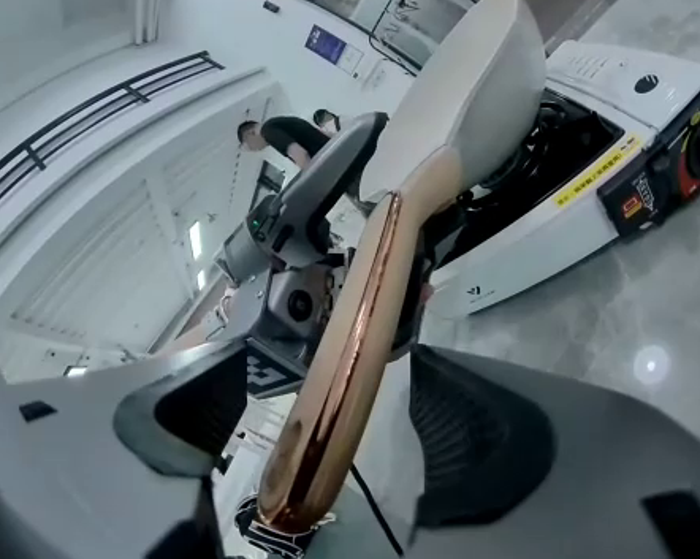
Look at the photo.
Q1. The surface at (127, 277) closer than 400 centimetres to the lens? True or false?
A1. true

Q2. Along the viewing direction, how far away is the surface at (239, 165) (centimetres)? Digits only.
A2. 323.3

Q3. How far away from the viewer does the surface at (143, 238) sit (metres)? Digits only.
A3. 2.120

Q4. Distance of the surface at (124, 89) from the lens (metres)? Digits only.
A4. 1.257

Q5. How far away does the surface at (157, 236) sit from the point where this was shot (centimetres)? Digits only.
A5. 239.4

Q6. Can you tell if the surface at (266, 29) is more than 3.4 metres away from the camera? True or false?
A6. false

